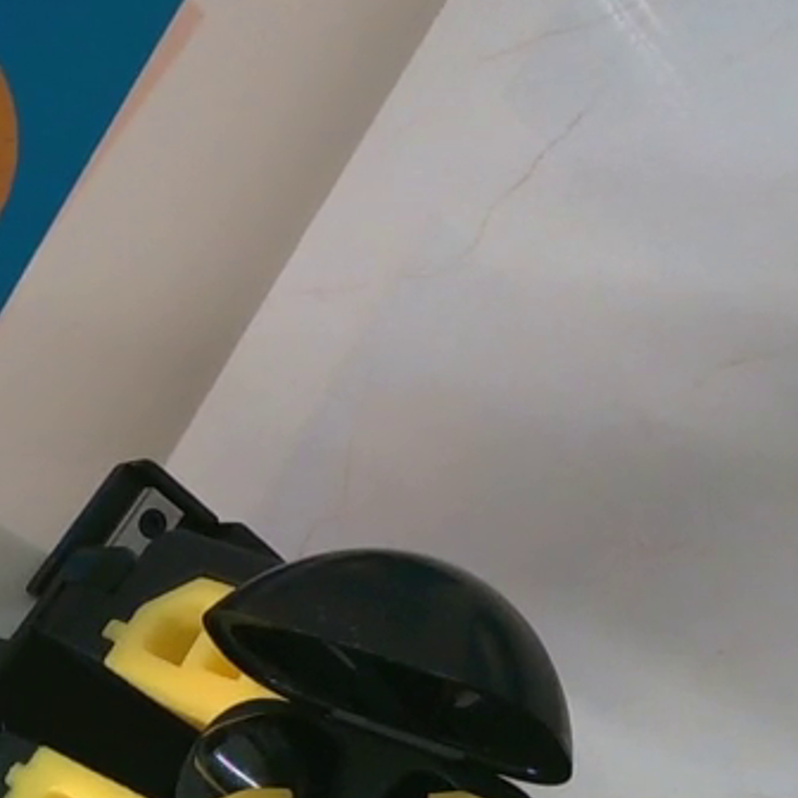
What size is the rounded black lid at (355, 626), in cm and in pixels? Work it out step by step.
Real size ~ 3.9 cm
Opposite edges: (243, 586), (563, 702)
Apparent size = sqrt((563 - 243)**2 + (702 - 586)**2) = 340 px
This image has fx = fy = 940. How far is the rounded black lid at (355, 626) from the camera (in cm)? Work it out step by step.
Distance = focal length * real size / apparent size = 940 * 3.9 / 340 = 10.8 cm
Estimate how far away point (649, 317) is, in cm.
37.4
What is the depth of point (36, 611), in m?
0.166
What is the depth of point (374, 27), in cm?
68.5
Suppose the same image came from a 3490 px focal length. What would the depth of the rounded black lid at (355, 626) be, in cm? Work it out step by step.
Distance = focal length * real size / apparent size = 3490 * 3.9 / 340 = 40.0 cm
